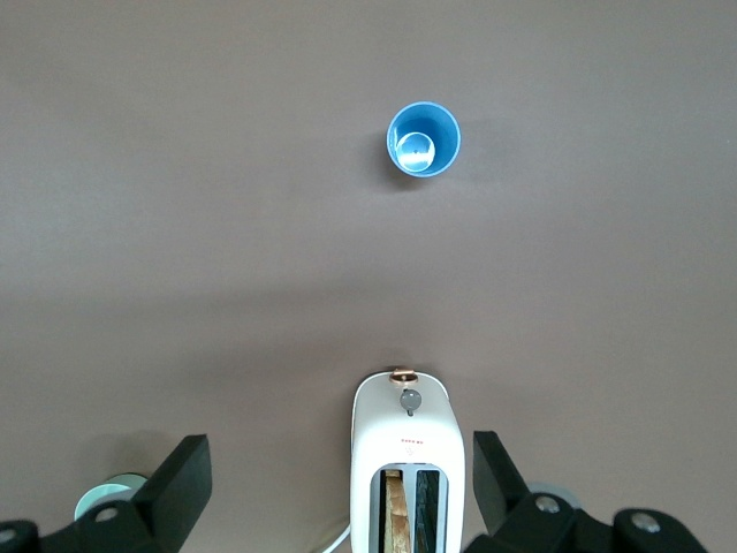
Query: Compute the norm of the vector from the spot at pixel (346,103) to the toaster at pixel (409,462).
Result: 46.0 cm.
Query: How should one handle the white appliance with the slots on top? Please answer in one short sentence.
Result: It should be allowed to cool and gripped by its outer sides, keeping clear of the slots and the cord.
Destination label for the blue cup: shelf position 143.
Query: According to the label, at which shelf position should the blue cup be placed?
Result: Shelf position 143
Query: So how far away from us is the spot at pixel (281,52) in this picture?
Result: 58.8 cm.
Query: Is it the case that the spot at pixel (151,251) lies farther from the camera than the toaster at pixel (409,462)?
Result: Yep.
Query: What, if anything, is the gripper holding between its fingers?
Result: Nothing
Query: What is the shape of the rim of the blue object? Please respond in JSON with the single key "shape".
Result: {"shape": "round"}
